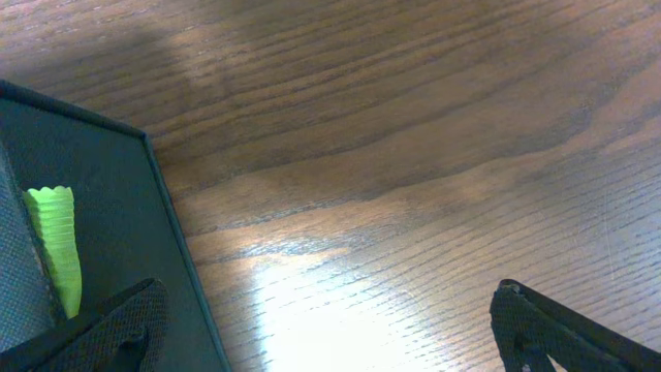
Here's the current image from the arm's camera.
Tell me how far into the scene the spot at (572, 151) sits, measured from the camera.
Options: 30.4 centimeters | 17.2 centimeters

17.2 centimeters

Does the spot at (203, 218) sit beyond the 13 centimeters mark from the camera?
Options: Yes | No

Yes

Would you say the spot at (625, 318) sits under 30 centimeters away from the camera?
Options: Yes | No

Yes

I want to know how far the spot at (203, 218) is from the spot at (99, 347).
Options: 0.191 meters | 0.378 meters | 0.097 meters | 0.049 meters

0.097 meters

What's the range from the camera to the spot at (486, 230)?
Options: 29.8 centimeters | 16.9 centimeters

16.9 centimeters

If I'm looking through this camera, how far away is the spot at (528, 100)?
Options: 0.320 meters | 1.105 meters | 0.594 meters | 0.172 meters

0.172 meters

